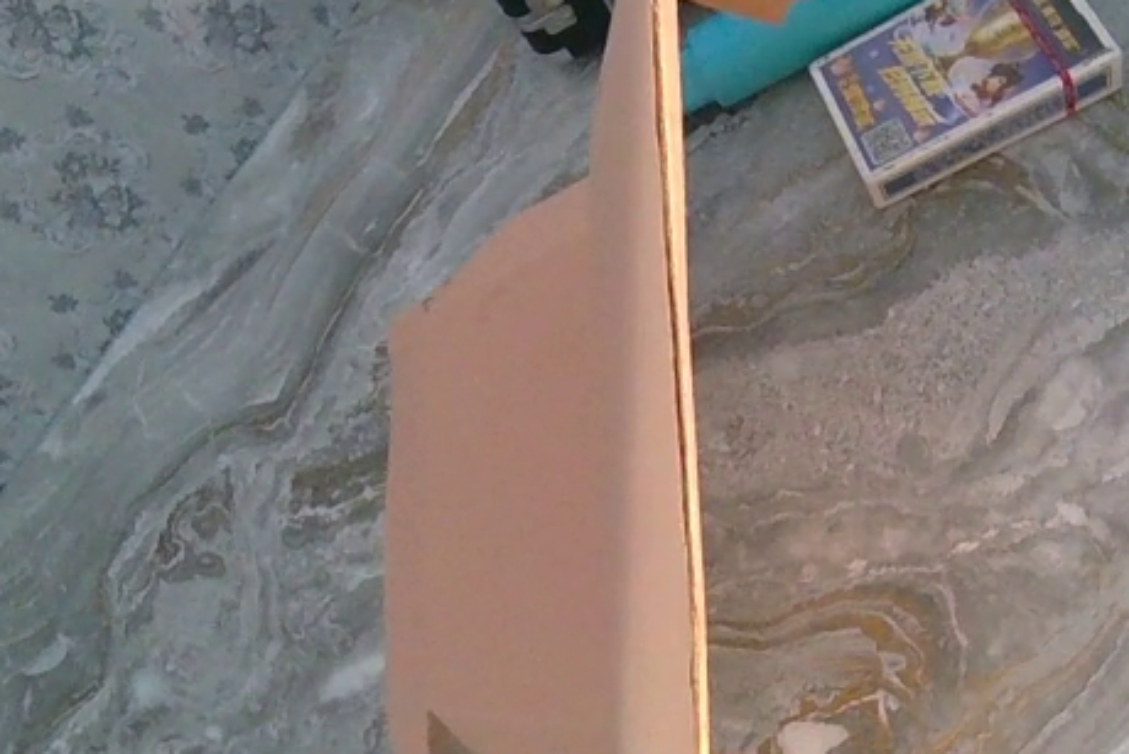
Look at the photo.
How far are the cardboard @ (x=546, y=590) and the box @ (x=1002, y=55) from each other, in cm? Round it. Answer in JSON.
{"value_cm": 24}
